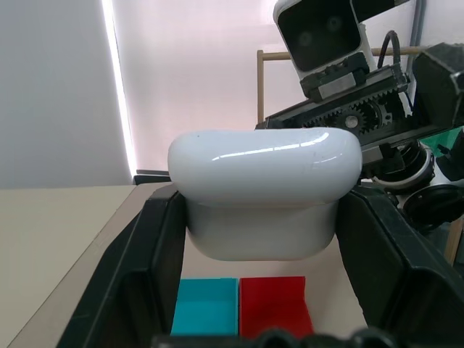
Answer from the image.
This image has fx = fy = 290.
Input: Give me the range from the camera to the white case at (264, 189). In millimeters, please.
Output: 76 mm
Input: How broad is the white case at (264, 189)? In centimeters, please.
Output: 4.5 cm
